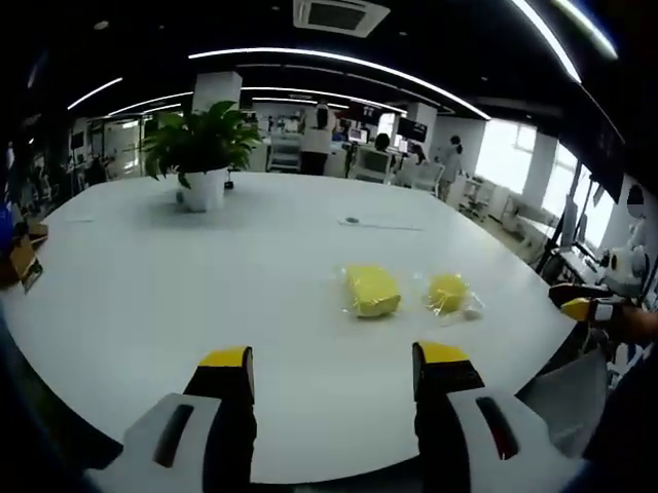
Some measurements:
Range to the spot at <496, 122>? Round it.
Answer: Somewhere near 3.7 m.
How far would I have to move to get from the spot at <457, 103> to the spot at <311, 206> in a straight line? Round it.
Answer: That's roughly 6.2 m.
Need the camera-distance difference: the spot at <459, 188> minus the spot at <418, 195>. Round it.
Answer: Around 2.5 m deeper.
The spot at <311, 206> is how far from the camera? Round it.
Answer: Estimated at 0.7 m.
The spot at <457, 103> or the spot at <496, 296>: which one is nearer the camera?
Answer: The spot at <496, 296> is closer to the camera.
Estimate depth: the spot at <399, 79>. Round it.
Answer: The camera is 4.0 m from the spot at <399, 79>.
